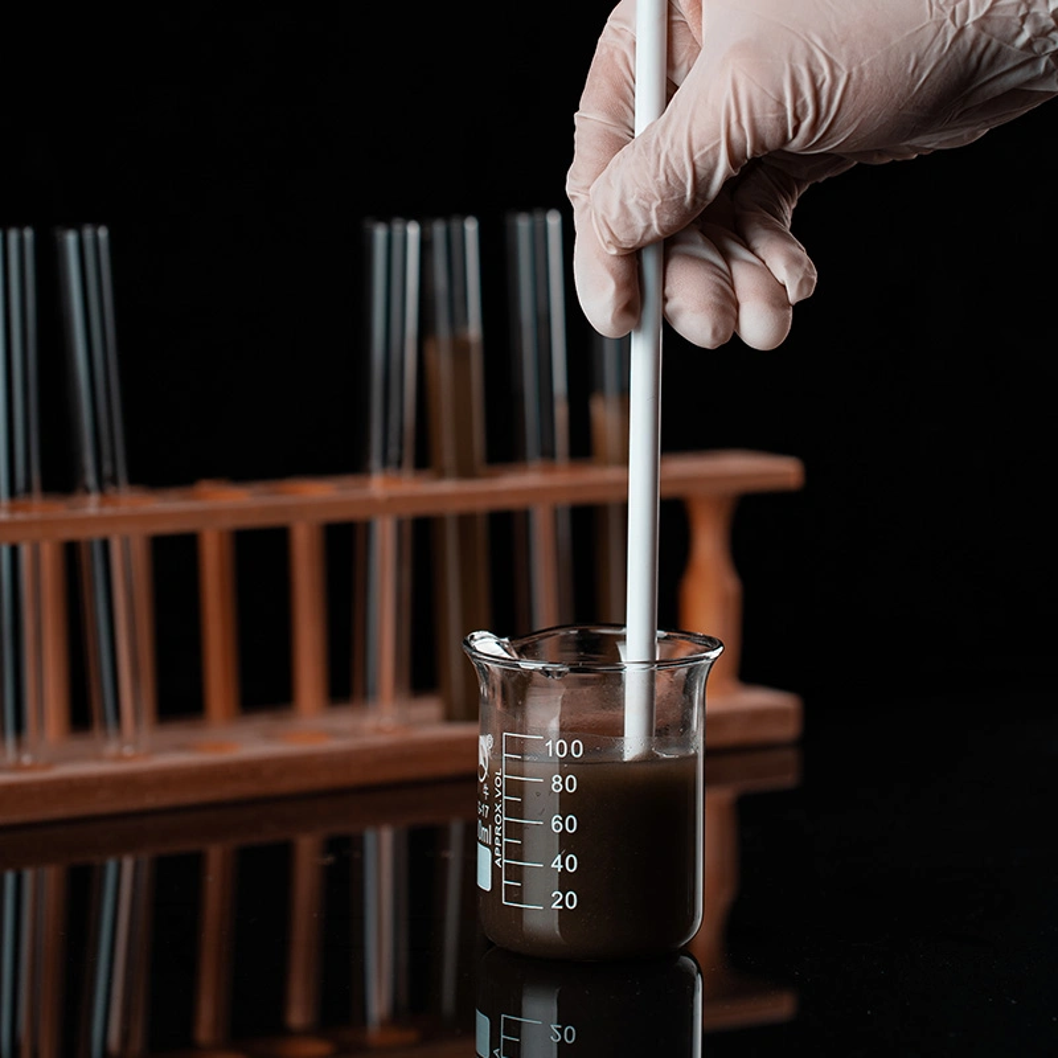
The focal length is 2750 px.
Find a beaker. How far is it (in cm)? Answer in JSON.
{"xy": [590, 791], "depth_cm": 63.7}
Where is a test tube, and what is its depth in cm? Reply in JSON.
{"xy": [97, 479], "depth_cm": 83.4}
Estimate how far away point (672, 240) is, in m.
0.663
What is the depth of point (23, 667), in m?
0.809
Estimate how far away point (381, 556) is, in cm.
86.3
